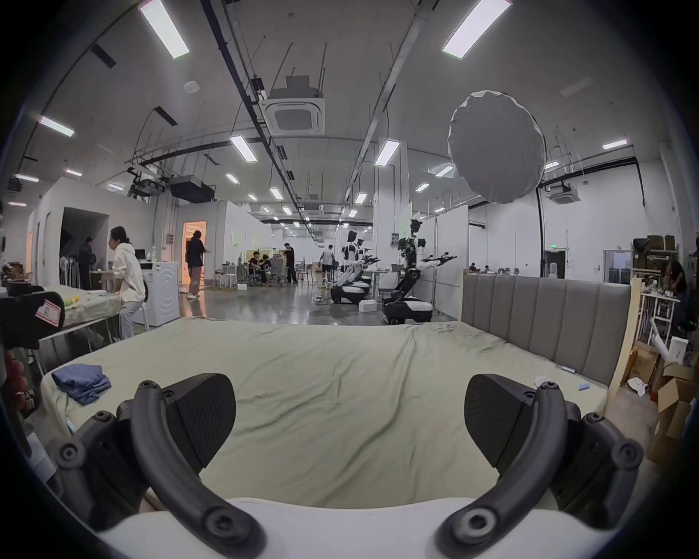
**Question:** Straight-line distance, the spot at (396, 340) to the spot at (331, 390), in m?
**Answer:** 0.545 m or so.

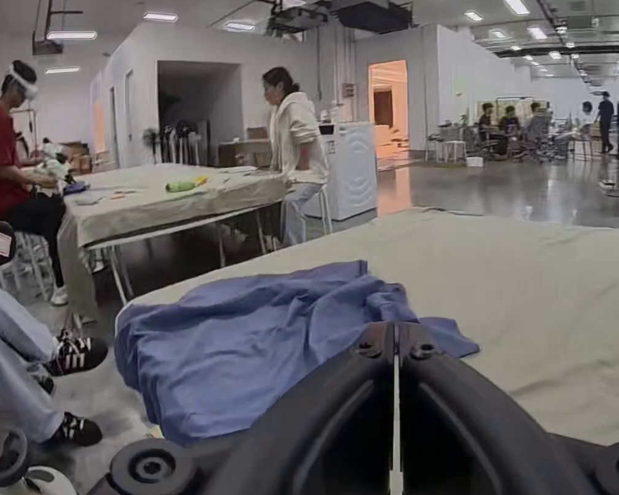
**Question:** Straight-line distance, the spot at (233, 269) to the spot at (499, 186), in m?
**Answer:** 4.128 m or so.

